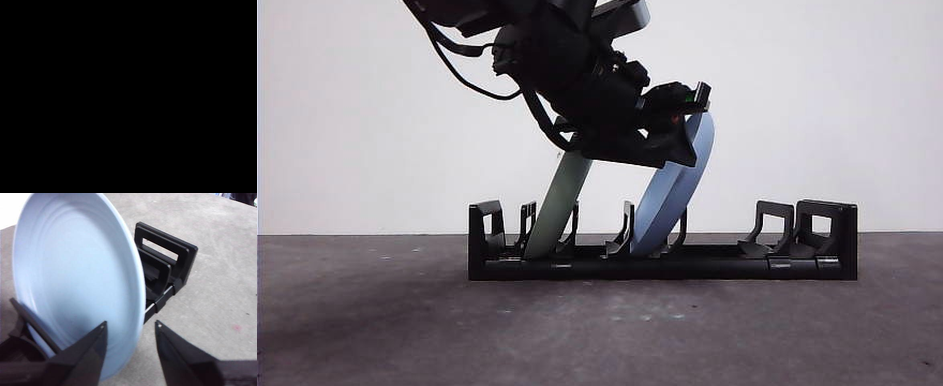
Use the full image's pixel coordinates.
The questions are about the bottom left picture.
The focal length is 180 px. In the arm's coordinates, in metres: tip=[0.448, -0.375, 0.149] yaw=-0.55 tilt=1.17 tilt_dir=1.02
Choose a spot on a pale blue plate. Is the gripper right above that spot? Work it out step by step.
Pale blue plate: at (80, 273)
Spot straight below the gripper: (131, 331)
Offset right in the image ≈ -0.050 m
Offset up in the image ≈ 0.067 m
Image right, in the arm's axes = (cos(yaw), sin(yaw)) = (cos(-0.55), sin(-0.55)) = (0.853, -0.523)
Image up, in the arm's axes = (-sin(yaw), cos(yaw)) = (0.523, 0.853)
Move = offset right × image right + offset up × image up = -0.050 × (0.853, -0.523) + 0.067 × (0.523, 0.853) = (-0.008, 0.083) m
Goal = tip + move = (0.448, -0.375) + (-0.008, 0.083) = (0.440, -0.292) m
Distance to move = √((-0.008)² + 0.083²) = 0.083 m
Lined up (within 0.02 m)? 0.083 ≥ 0.02, so no
